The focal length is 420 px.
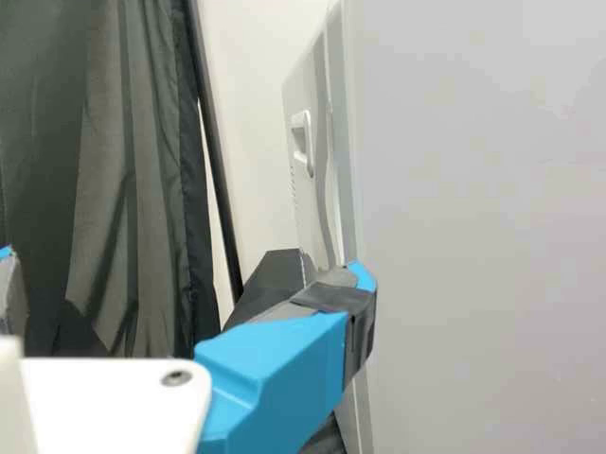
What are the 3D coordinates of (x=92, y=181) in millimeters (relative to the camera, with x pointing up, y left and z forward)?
(75, 329, 675)

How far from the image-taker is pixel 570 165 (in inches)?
8.56

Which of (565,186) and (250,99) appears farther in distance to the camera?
(250,99)

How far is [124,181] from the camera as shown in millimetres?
724

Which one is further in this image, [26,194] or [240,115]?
[240,115]

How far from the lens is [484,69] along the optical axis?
205mm

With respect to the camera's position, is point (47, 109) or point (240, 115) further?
point (240, 115)

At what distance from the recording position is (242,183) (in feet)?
3.670

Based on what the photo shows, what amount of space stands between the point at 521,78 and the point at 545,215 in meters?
0.070

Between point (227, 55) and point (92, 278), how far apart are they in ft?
2.112

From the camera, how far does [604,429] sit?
0.855ft

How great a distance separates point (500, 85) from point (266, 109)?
2.919ft

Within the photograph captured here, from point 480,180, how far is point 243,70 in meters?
0.931

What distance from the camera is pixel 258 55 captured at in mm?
1022

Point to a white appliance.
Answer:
(454, 189)

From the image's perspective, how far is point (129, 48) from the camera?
725 millimetres

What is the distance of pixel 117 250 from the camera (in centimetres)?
71.8

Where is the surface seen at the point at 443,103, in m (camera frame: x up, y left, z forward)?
(0.061, -0.070, 0.209)
